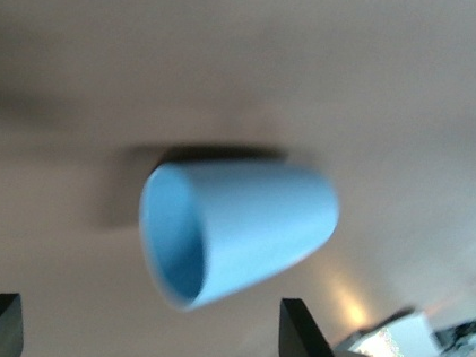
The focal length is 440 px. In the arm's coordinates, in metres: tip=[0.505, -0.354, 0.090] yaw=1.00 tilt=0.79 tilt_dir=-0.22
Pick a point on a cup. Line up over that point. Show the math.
Cup: pixel (238, 229)
Going straight down, the gripper lands at: (93, 143)
Offset right in the picture ≈ 0.054 m
Offset up in the picture ≈ -0.018 m
Picture right, in the arm's axes = (cos(yaw), sin(yaw)) = (cos(1.00), sin(1.00)) = (0.540, 0.841)
Picture up, in the arm's axes = (-sin(yaw), cos(yaw)) = (-0.841, 0.540)
Move = offset right · picture right + offset up · picture up = 0.054 · (0.540, 0.841) + (-0.018) · (-0.841, 0.540) = (0.044, 0.036) m
Goal = tip + move = (0.505, -0.354) + (0.044, 0.036) = (0.549, -0.318) m
Length of the move = √(0.044² + 0.036²) = 0.057 m
Lined up before the move (within 0.02 m)? 0.057 ≥ 0.02, so no
